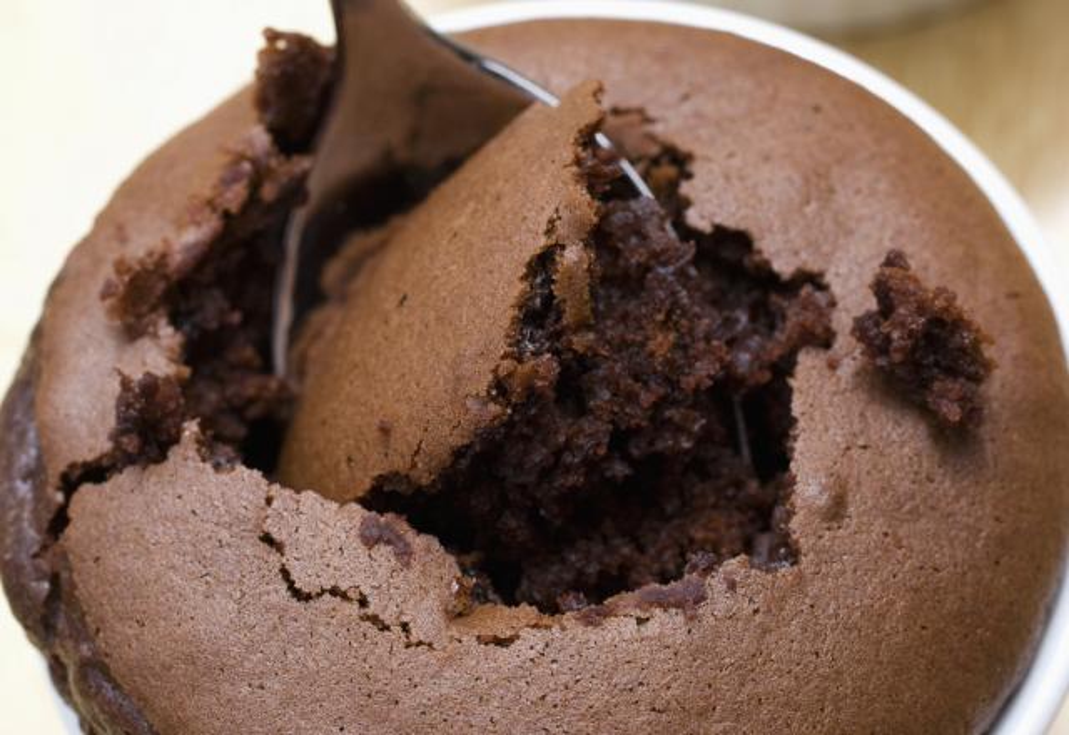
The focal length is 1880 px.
I need to know: is the surface at (562, 47) nearer the camera than the surface at (964, 607) is?
Options: Yes | No
No
Roughly how far is the surface at (799, 341) from the cake crumb located at (926, 344) in the actual scene in millimeters?
11 mm
What is the true 3D distance from the surface at (562, 47) to the surface at (964, 607)?
Options: 65 mm | 30 mm | 14 mm | 6 mm
65 mm
From where this photo was taken, how far away is the cake crumb located at (926, 344)?
Options: 80 mm | 154 mm
154 mm
how far away is the surface at (799, 341) from the camera in this shot
Options: 34 mm | 348 mm | 74 mm | 160 mm
160 mm
